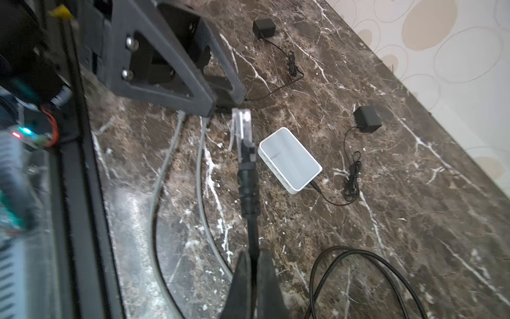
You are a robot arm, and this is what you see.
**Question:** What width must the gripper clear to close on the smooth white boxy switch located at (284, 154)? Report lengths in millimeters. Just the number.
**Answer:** 103

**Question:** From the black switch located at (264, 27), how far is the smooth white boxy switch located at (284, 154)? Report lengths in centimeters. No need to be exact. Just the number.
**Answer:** 33

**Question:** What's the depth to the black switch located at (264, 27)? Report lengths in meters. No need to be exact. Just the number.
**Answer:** 0.45

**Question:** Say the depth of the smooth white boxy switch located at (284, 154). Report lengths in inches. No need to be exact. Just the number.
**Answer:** 12

